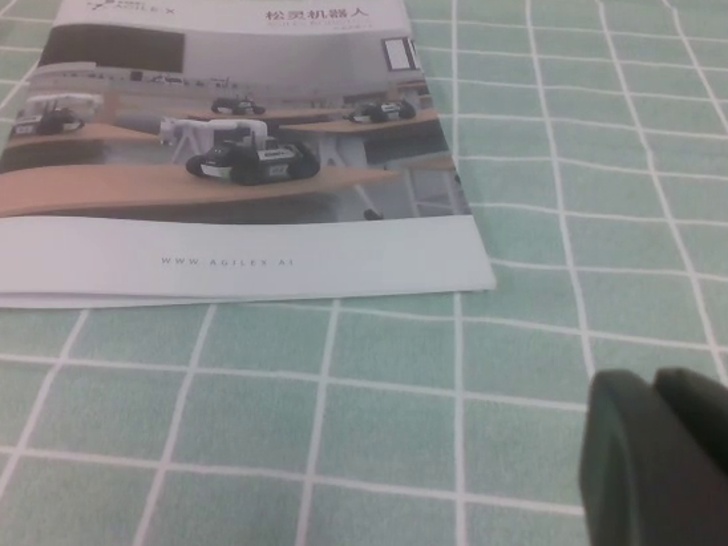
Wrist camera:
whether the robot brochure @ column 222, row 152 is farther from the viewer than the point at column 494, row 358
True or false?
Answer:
true
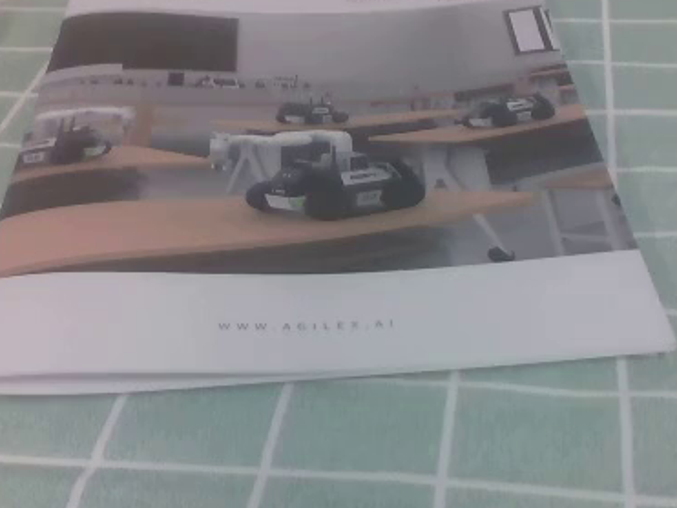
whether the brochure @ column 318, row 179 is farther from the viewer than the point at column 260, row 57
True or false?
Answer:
false
